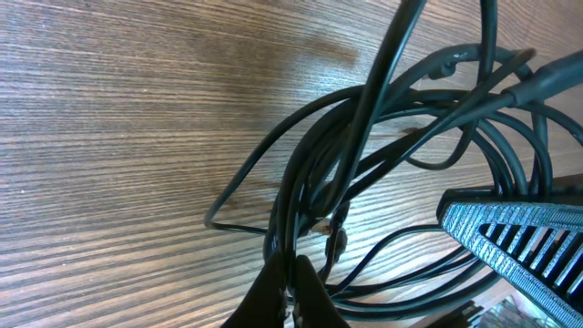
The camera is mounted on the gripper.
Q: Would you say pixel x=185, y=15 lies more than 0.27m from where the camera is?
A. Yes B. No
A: B.
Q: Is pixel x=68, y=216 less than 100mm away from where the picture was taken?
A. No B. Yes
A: A.
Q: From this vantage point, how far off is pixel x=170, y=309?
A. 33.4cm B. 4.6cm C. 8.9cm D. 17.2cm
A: D.
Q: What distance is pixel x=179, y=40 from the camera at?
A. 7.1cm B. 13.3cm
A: B.
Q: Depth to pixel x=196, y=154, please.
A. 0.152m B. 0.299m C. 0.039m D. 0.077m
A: A.
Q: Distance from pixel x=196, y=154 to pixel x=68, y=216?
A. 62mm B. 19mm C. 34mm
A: A.
